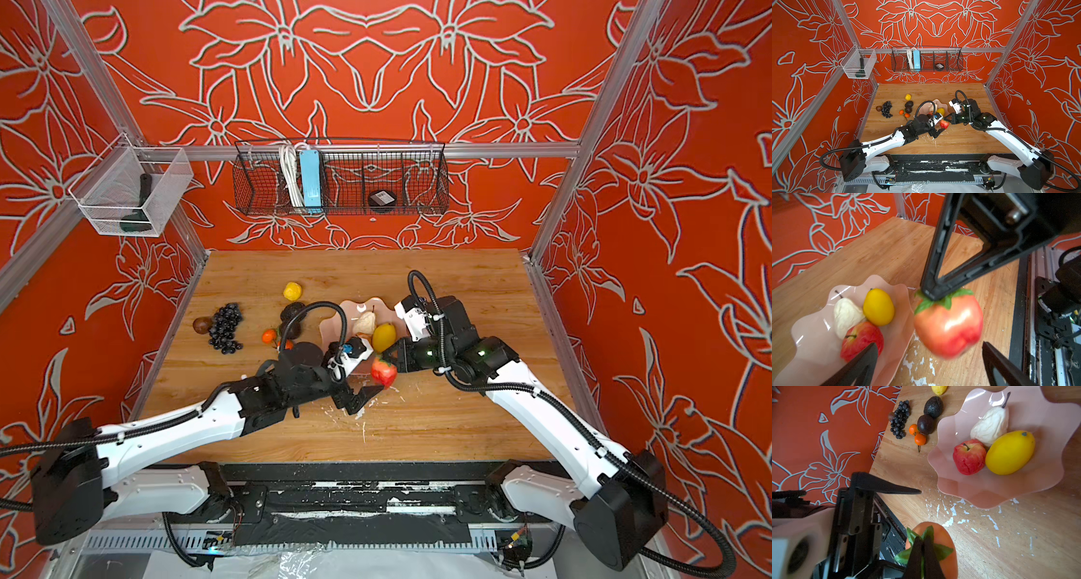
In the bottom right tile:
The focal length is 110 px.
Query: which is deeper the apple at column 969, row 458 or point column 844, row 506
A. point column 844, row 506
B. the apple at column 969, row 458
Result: B
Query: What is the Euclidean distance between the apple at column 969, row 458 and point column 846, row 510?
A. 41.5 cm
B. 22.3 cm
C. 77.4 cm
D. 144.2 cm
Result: B
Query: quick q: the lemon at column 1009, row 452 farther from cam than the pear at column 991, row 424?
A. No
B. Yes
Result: A
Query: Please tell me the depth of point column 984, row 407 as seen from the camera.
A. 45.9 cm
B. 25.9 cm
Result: B
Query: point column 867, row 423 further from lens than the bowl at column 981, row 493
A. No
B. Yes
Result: B
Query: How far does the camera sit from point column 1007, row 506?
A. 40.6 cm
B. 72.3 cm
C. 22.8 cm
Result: C
